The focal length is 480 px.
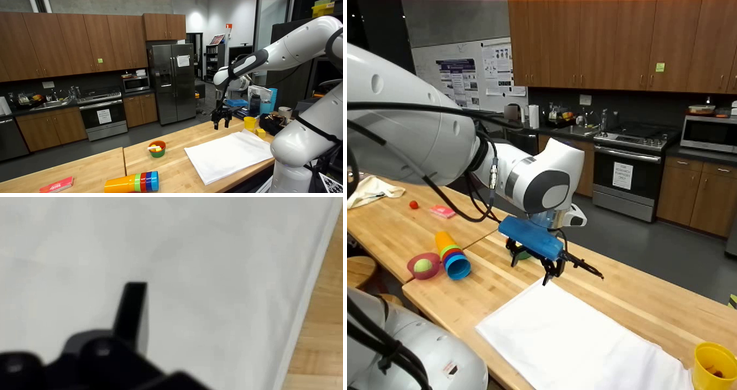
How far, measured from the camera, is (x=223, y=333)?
42.0 centimetres

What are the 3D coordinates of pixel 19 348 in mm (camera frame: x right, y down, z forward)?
(-120, 43, 391)

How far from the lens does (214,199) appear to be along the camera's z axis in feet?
1.276

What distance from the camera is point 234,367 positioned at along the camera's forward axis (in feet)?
1.404

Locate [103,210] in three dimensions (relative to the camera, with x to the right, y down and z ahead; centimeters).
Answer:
(-5.3, -6.6, 37.5)

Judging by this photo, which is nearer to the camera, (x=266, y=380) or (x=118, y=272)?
(x=118, y=272)

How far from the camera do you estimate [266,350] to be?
1.400 ft

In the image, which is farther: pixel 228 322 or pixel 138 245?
pixel 228 322

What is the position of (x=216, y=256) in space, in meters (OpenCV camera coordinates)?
(0.038, -0.032, 0.402)

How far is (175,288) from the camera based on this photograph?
403 mm

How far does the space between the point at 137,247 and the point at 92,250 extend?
3.6cm

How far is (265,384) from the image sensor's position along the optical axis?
433 millimetres

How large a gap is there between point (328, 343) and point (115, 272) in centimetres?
22.3

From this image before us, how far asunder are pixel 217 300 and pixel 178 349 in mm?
54

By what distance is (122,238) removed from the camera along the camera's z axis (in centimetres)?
38.4

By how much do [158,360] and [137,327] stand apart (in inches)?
11.40

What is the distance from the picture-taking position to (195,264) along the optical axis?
40.0 centimetres

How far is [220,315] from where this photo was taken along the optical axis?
1.362 feet

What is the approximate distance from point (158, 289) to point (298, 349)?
15.5cm

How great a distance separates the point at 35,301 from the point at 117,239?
0.263 feet

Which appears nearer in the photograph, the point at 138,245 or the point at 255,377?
the point at 138,245
